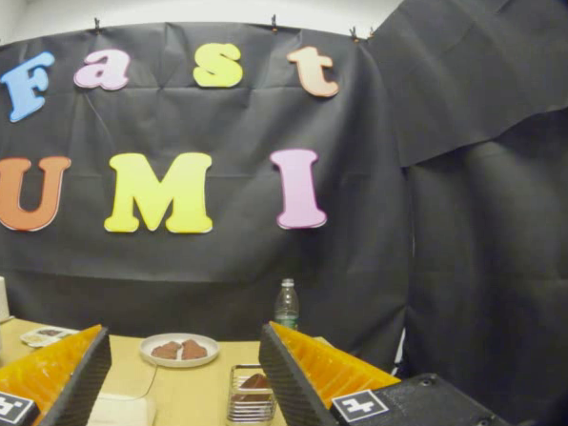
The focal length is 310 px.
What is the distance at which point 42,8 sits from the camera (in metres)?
1.134

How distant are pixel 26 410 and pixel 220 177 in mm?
1026

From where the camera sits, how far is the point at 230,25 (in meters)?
1.169

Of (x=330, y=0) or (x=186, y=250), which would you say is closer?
(x=186, y=250)

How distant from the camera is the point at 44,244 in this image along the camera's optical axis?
79.5cm

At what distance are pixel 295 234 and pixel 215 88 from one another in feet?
2.301

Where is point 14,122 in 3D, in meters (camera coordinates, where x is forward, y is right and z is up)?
(0.815, -1.032, 0.433)

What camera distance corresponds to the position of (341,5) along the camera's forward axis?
146.6 cm

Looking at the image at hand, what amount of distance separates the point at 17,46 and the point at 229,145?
4.062ft

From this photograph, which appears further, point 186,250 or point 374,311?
point 374,311

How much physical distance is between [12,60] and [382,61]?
1.747m

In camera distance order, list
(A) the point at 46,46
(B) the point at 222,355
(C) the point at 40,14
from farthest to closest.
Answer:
(C) the point at 40,14 > (A) the point at 46,46 > (B) the point at 222,355

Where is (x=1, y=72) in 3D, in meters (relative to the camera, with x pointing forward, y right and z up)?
(0.806, -1.218, 0.777)

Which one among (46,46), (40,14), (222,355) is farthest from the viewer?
(40,14)

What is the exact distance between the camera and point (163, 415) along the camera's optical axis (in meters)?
0.383

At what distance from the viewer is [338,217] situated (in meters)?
1.133

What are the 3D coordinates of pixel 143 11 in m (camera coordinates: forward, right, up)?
(1.169, -0.626, 1.233)

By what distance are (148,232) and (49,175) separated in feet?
1.480

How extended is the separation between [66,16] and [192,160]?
153.1 centimetres

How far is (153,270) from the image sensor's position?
2.994ft

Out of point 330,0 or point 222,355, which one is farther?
point 330,0

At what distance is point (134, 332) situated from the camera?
85.0 centimetres

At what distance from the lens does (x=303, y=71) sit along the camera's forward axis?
3.951 feet
